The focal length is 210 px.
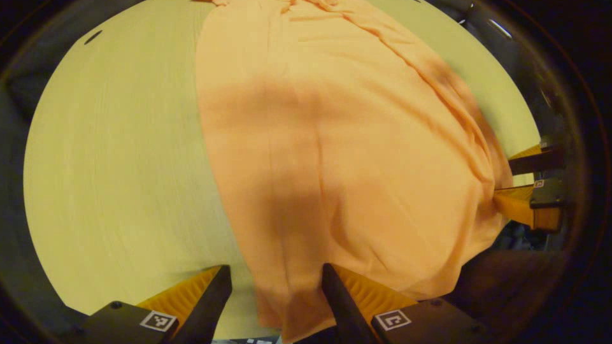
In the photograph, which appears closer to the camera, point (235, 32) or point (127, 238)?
point (127, 238)

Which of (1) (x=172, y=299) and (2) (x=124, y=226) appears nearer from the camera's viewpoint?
(1) (x=172, y=299)

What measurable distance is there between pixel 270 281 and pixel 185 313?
0.088 metres

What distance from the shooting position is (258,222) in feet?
0.479

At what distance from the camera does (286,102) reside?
159 mm

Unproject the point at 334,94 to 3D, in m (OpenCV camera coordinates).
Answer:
(0.026, -0.074, 0.161)

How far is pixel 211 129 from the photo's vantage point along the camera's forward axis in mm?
146

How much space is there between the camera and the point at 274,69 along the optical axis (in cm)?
16.1

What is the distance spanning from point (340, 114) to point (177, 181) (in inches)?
5.74

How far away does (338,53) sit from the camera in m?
0.173

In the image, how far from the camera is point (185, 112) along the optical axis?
0.482 ft

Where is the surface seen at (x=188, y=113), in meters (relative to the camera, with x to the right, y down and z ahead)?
(-0.098, -0.059, 0.147)

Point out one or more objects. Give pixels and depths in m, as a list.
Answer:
- pale wood table (125, 161): 0.134 m
- orange shirt (328, 141): 0.159 m

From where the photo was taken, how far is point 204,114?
0.485 ft

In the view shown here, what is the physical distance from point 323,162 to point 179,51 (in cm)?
21.2

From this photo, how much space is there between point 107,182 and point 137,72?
0.150 metres

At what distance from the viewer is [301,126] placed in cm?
15.7
